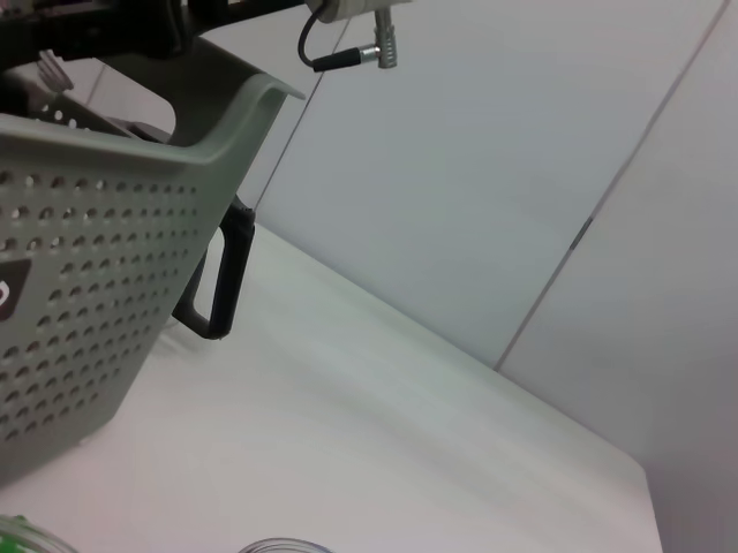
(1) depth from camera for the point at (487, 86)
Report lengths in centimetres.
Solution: 84.6
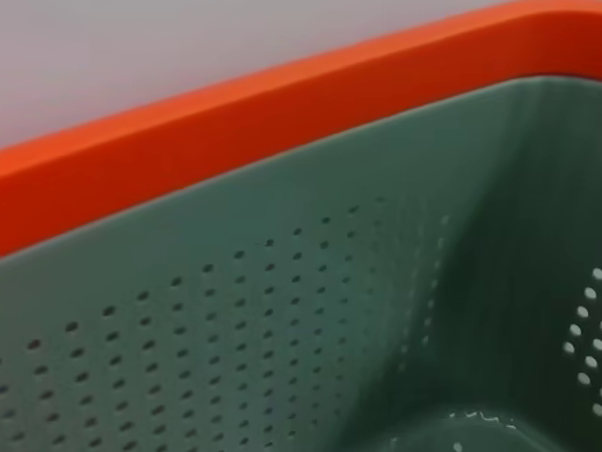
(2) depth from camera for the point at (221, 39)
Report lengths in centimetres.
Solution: 22.9
